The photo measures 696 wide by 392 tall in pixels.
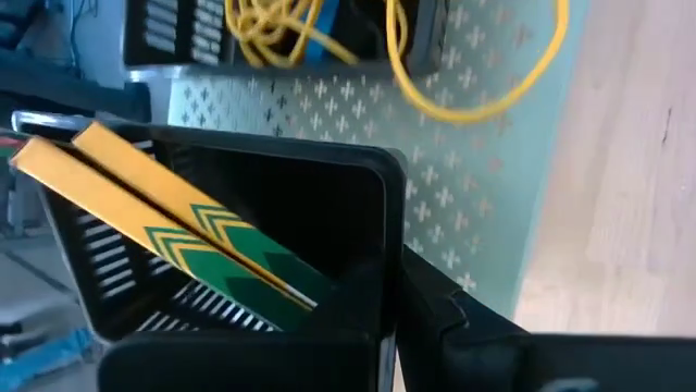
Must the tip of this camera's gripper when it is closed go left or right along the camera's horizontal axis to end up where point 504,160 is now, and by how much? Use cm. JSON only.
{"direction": "right", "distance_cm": 4.8}

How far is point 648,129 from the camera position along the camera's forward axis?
228 mm

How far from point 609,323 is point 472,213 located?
0.184 meters

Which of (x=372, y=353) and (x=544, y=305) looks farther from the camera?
(x=544, y=305)

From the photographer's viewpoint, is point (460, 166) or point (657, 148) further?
point (657, 148)

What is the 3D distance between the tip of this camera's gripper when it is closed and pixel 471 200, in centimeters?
5.2

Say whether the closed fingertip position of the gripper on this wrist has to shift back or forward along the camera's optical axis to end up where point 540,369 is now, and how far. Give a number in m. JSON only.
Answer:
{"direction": "back", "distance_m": 0.074}

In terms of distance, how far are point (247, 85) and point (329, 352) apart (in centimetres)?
19.4

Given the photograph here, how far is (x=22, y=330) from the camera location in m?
2.475

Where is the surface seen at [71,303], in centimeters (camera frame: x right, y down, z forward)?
(-187.3, 69.4, 232.9)

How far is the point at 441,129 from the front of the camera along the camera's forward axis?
0.145 meters

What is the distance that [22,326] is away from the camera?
247.9 centimetres

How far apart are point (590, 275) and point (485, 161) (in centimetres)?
17.4

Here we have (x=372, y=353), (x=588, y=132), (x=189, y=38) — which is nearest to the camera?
(x=372, y=353)

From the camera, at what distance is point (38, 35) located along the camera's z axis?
8.515 feet

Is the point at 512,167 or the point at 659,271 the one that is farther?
the point at 659,271

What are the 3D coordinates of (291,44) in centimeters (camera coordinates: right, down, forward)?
(-3.2, -8.3, 18.7)

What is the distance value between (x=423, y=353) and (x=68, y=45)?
319.3cm

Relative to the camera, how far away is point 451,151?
143mm

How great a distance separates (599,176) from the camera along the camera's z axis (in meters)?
0.243

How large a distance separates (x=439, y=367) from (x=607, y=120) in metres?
0.255

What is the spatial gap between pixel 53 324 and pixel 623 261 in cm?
317.6

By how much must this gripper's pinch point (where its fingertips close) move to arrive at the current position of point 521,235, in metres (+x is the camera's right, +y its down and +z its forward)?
(0.053, -0.006, 0.021)

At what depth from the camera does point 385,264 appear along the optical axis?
0.288ft

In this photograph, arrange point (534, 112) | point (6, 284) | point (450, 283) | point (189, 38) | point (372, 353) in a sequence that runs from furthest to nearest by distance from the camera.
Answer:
point (6, 284)
point (189, 38)
point (534, 112)
point (450, 283)
point (372, 353)

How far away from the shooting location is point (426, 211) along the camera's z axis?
150mm

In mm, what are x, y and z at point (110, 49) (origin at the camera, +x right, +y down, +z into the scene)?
(-1455, -909, 2115)
